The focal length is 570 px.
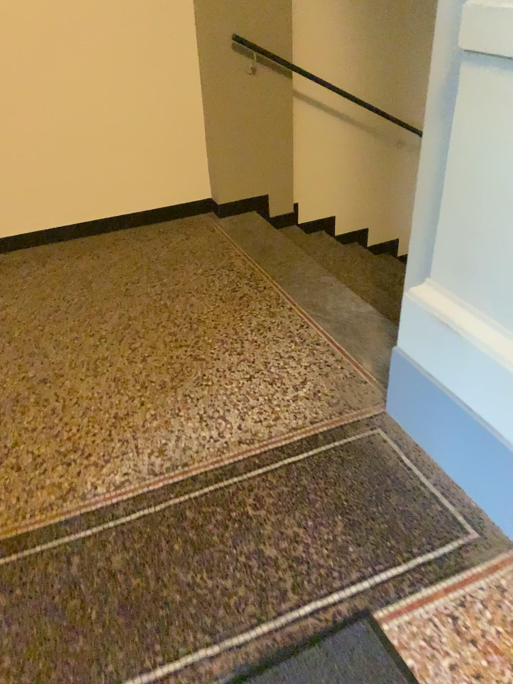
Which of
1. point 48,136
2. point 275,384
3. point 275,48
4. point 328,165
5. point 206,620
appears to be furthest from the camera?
point 328,165

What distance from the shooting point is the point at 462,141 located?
1.47 m

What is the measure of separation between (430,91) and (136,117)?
210cm

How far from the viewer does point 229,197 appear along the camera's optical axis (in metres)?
3.65

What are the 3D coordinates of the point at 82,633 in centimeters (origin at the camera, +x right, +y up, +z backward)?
(-44, -75, -143)

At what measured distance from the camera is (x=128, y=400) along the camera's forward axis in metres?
2.19

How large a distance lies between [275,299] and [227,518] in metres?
1.32

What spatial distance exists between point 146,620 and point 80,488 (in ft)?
1.73

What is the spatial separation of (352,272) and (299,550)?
2.04m

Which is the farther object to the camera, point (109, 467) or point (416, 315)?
point (109, 467)

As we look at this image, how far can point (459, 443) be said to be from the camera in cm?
169

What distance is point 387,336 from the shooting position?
2500 mm

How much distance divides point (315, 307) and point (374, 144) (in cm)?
193

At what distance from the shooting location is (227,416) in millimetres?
2086

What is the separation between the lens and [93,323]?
269 centimetres

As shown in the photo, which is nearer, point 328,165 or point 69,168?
point 69,168

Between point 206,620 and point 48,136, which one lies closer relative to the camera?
point 206,620

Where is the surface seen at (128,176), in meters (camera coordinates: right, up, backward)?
(-0.77, 0.96, -3.43)

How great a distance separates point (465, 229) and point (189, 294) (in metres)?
1.62

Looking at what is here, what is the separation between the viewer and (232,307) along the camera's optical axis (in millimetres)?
2744

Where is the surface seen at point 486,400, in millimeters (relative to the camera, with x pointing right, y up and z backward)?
(631, -181, -1549)

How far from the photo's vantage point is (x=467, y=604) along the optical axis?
56.8 inches

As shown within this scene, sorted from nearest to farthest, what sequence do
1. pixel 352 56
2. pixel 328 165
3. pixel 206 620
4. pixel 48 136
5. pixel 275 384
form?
1. pixel 206 620
2. pixel 275 384
3. pixel 48 136
4. pixel 352 56
5. pixel 328 165
